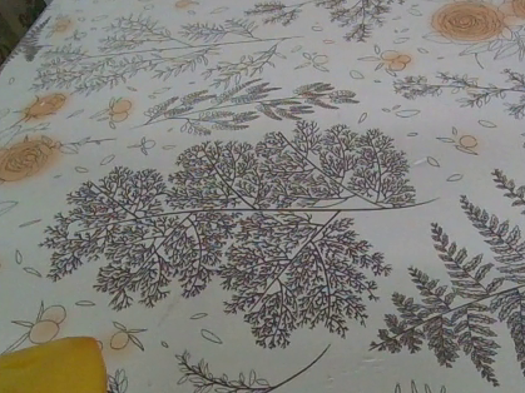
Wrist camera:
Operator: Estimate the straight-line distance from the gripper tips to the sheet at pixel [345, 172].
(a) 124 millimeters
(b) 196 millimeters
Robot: a
